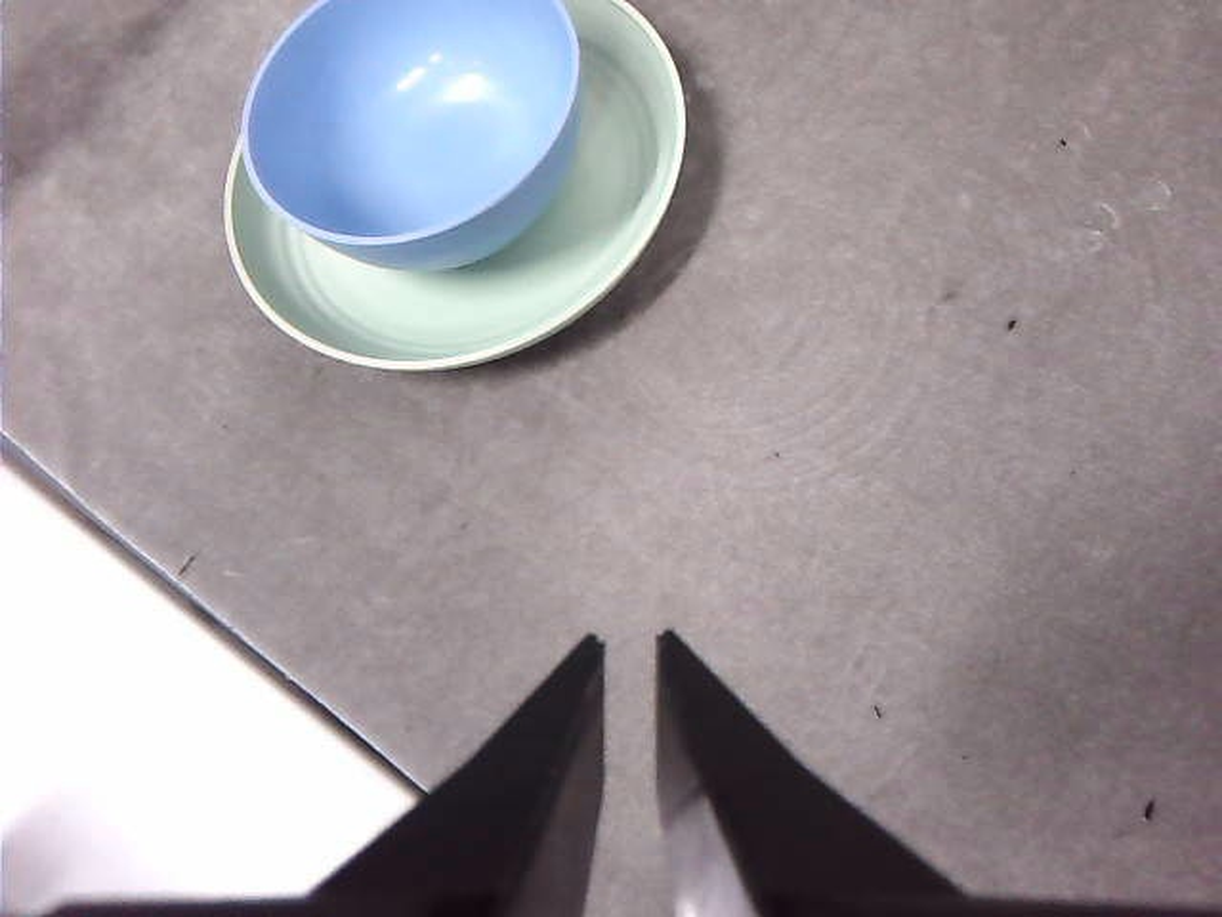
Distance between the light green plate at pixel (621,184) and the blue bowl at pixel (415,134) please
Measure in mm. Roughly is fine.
99 mm

